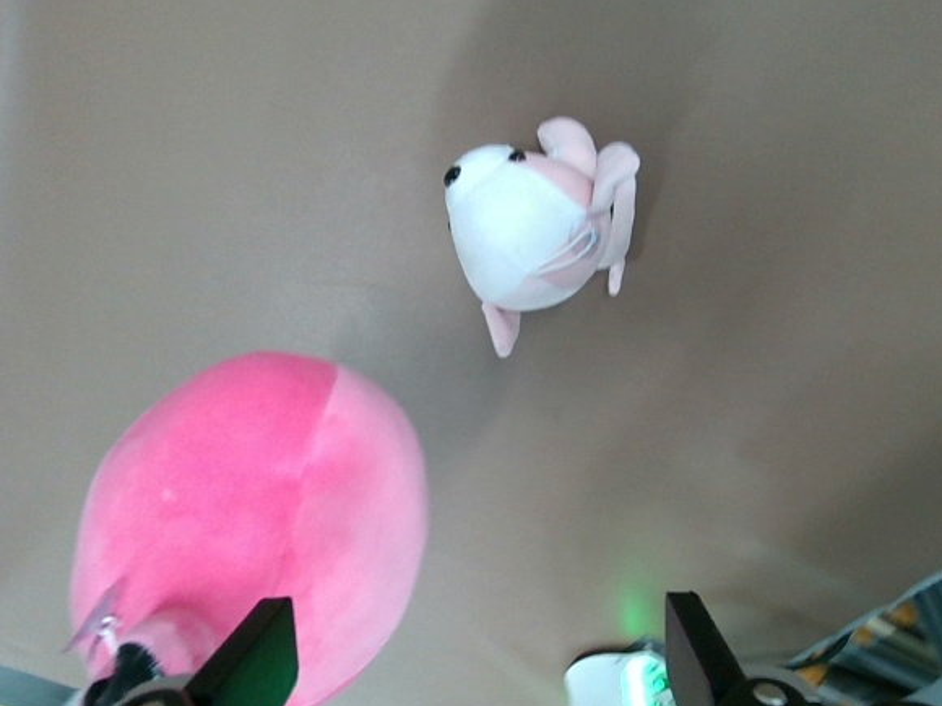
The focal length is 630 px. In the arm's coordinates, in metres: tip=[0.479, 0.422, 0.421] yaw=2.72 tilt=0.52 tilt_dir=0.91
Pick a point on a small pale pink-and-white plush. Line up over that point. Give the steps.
Small pale pink-and-white plush: at (528, 229)
Where the gripper would land: (559, 217)
Gap right in the image ~ -0.017 m
Gap up in the image ~ -0.006 m
Image right, in the arm's axes = (cos(yaw), sin(yaw)) = (cos(2.72), sin(2.72)) = (-0.912, 0.409)
Image up, in the arm's axes = (-sin(yaw), cos(yaw)) = (-0.409, -0.912)
Move = gap right * image right + gap up * image up = -0.017 * (-0.912, 0.409) + (-0.006) * (-0.409, -0.912) = (0.018, -0.001) m
New position = tip + move = (0.479, 0.422) + (0.018, -0.001) = (0.497, 0.421) m
Distance to move = sqrt(0.018**2 + (-0.001)**2) = 0.018 m
Lined up already (within 0.02 m)? 0.018 < 0.02, so yes
